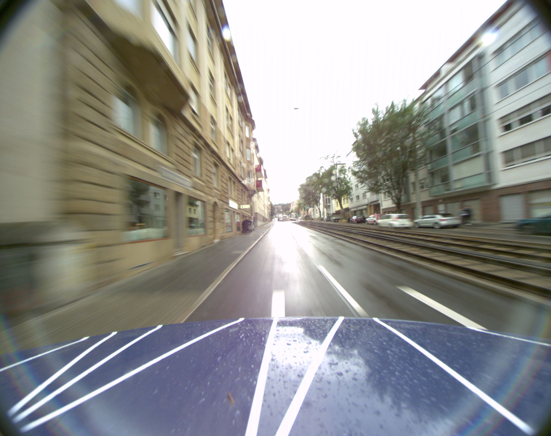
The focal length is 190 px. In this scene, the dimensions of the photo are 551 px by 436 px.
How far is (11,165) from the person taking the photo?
4178 mm

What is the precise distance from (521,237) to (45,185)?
789 inches

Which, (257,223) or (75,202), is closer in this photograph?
(75,202)

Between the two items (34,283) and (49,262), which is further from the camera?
(49,262)

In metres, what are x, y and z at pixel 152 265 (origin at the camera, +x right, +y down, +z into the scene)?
(-4.09, 1.48, 6.40)

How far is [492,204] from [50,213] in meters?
27.1

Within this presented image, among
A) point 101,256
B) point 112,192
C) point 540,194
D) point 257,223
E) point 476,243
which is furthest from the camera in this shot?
point 257,223

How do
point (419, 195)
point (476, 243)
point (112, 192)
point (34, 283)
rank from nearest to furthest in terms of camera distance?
point (34, 283)
point (112, 192)
point (476, 243)
point (419, 195)

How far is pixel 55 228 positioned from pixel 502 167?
2691 centimetres

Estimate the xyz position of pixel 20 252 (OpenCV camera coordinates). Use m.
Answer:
(-4.40, 0.56, 3.32)

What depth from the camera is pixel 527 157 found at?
14.6 meters

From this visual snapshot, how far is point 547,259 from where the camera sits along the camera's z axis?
6617 mm

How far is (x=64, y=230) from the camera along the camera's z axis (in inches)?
161

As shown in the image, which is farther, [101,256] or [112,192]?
[112,192]

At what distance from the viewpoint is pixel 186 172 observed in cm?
922

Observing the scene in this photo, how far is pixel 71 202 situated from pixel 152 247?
2670mm

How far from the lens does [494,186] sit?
16739mm

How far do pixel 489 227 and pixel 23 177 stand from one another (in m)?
25.6

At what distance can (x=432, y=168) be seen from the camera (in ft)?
75.2

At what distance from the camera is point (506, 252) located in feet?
25.9

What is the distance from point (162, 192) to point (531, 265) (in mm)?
12370

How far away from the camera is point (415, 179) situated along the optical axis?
2649cm

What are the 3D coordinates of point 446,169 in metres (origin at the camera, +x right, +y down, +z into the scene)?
(19.23, -5.65, 21.91)
